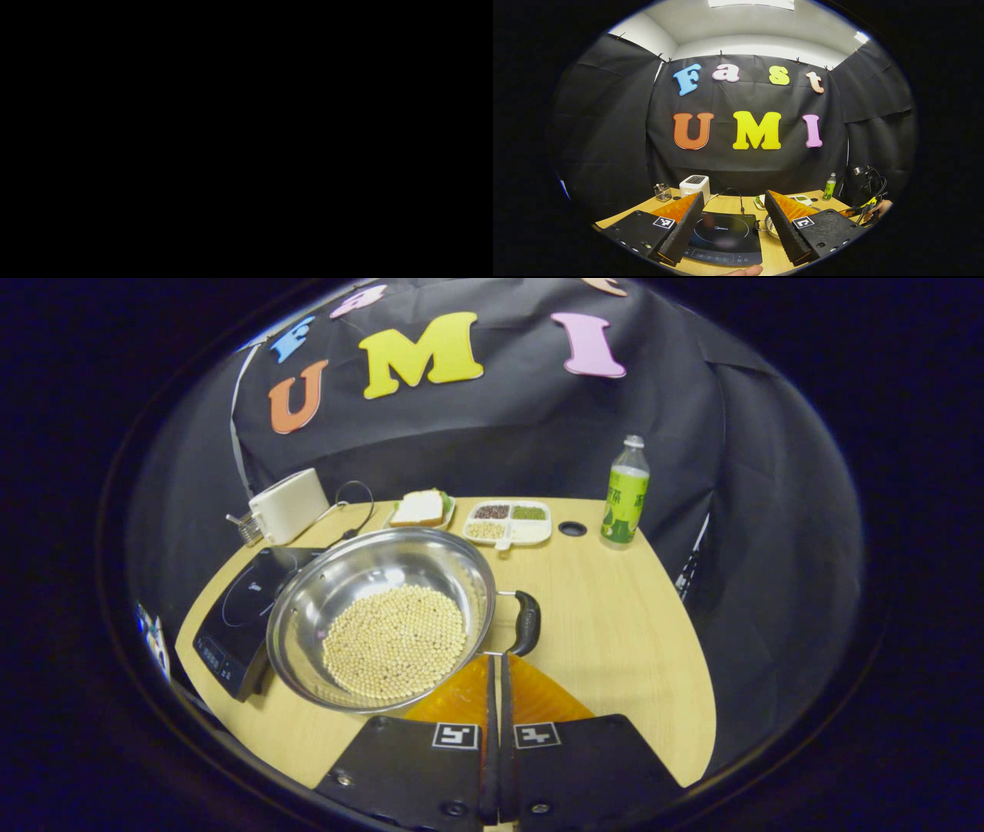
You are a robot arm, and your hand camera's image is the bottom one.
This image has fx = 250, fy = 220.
line length the surface at (509, 544) to the handle at (527, 622):
224 millimetres.
point-to-point distance the counter at (615, 647)–the surface at (437, 563):
244 millimetres.
farther from camera (the handle at (527, 622) vs the counter at (615, 647)):
The counter.
the pot at (384, 620) or the surface at (509, 544) in front:
The pot at (384, 620).
the surface at (562, 648)/the surface at (624, 404) farther from lens:
The surface at (624, 404).
